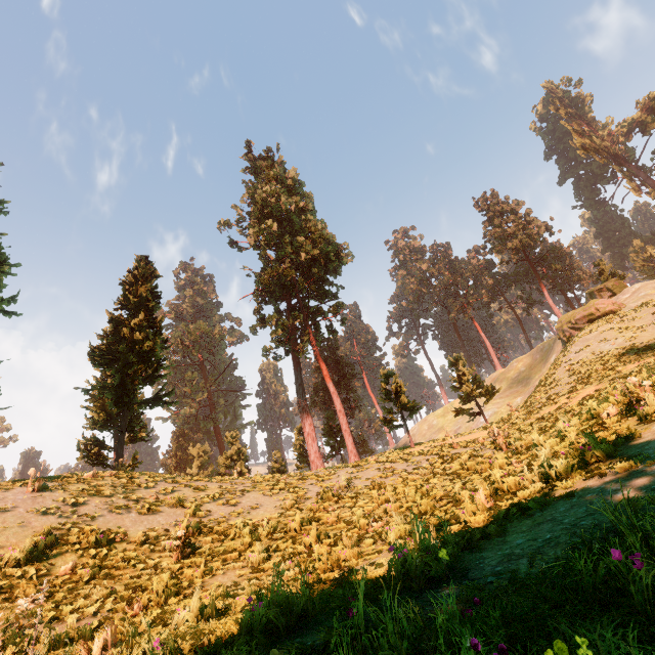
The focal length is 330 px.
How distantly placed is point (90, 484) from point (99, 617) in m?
7.97

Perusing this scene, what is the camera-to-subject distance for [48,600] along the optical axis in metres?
6.70

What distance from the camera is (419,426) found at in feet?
196

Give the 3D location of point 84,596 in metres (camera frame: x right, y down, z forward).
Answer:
(-5.01, 5.54, 6.75)

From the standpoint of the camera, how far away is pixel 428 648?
6.20ft

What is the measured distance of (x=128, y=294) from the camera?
23.3 meters

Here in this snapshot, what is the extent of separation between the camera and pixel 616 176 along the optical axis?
6812 centimetres

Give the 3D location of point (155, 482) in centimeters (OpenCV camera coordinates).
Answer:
(-736, 662, 1398)

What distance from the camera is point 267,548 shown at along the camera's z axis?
8625 mm

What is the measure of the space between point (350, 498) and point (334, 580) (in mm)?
7828

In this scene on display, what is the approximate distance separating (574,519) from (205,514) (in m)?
11.4

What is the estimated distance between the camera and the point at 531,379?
44.2m

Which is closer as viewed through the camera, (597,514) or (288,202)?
(597,514)

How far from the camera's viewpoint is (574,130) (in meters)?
67.4

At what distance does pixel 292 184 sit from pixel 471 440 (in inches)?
1355

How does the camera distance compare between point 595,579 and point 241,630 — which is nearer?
point 595,579

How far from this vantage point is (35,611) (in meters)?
6.13

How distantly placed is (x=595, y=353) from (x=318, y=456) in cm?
2308

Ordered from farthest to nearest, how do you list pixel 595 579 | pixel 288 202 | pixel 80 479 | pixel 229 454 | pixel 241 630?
pixel 288 202, pixel 229 454, pixel 80 479, pixel 241 630, pixel 595 579

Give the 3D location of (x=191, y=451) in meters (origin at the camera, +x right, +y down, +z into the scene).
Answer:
(-20.19, 18.51, 48.75)

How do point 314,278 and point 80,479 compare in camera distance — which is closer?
point 80,479

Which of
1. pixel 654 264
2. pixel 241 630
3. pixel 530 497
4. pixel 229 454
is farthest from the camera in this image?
pixel 654 264

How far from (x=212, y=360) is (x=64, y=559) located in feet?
216
